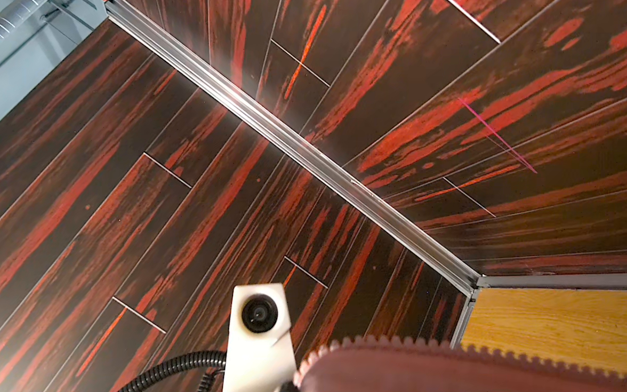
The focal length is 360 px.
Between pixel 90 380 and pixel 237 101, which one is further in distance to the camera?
pixel 237 101

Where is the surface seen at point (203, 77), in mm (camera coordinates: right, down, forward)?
(-231, -233, 739)

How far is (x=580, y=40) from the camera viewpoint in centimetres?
31.8

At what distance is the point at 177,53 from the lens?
728 millimetres

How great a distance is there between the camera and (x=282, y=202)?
0.756 meters

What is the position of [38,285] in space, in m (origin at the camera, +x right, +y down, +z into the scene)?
(-0.468, 0.143, 0.589)

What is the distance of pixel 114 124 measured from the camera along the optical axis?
68.2 centimetres

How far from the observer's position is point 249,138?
2.511 ft

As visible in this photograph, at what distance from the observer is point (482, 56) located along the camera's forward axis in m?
0.379

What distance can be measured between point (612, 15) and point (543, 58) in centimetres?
6.0

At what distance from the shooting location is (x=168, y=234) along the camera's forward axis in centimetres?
67.0

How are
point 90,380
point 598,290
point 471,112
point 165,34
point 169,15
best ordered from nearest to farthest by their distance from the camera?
point 471,112, point 598,290, point 90,380, point 169,15, point 165,34

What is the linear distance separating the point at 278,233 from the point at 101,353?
0.370 metres

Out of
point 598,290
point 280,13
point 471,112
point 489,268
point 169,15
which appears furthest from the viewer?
point 489,268

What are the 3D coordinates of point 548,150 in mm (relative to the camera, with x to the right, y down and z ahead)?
(274, -50, 431)

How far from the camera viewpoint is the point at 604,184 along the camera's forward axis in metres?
0.430

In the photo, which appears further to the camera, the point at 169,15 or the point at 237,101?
the point at 237,101

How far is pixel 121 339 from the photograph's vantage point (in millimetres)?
611

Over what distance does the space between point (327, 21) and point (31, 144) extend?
0.570 m

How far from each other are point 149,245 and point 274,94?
1.161 ft

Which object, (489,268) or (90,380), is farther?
(489,268)

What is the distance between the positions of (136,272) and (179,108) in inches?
12.51

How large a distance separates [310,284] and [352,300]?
97 mm
